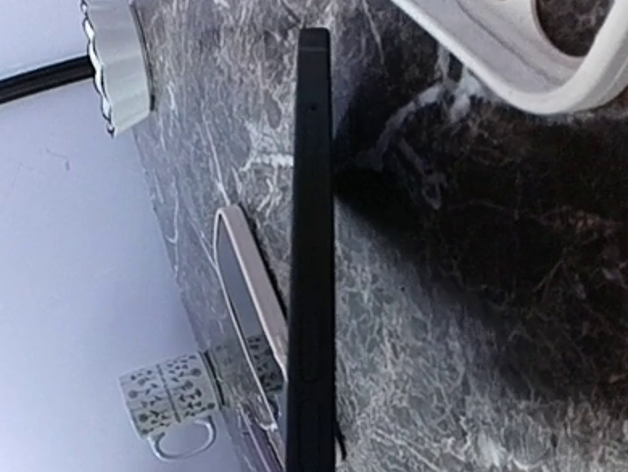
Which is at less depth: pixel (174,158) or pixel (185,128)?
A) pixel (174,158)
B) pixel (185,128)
B
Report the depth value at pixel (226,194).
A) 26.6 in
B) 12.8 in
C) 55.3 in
B
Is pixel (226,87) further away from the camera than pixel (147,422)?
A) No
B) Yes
A
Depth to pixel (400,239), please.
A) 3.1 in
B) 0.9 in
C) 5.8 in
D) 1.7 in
C
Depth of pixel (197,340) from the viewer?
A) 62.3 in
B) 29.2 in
B
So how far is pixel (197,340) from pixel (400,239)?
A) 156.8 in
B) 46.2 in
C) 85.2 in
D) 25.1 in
D
